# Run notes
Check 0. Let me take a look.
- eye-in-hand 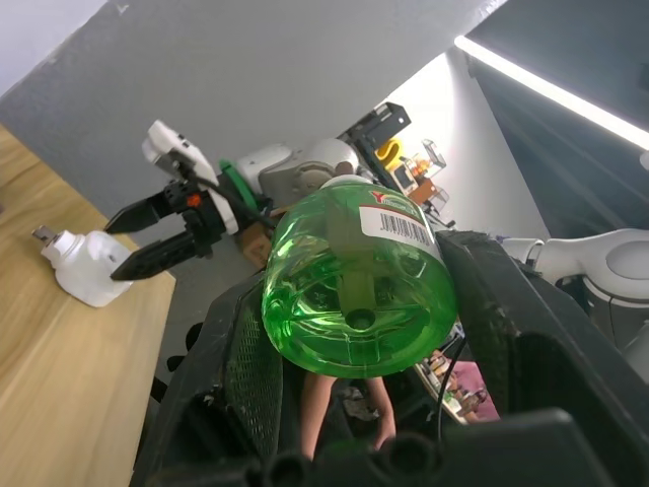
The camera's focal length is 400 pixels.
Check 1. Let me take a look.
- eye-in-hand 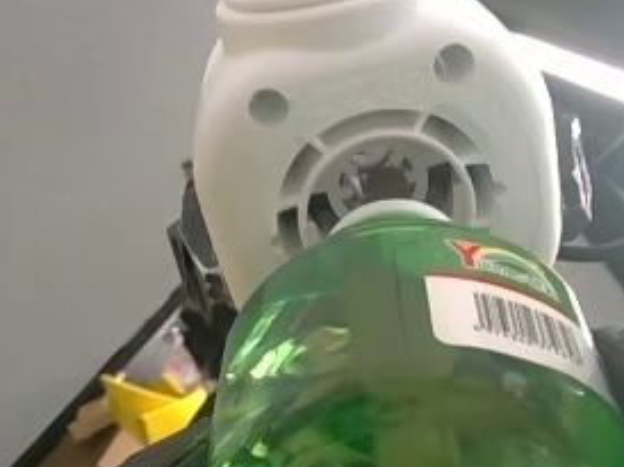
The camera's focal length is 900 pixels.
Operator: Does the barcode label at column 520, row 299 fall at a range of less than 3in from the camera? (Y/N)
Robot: N
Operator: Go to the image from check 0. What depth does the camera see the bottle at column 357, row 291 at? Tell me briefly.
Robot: It's about 3.5in away.
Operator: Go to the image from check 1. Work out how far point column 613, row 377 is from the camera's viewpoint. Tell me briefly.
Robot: The depth is 3.6in.
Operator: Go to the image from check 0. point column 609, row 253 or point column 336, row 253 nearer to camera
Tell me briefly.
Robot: Point column 336, row 253 is nearer.
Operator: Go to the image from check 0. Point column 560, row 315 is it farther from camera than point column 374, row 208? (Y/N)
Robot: N
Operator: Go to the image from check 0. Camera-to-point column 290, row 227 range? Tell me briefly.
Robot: Maybe 3.9in.
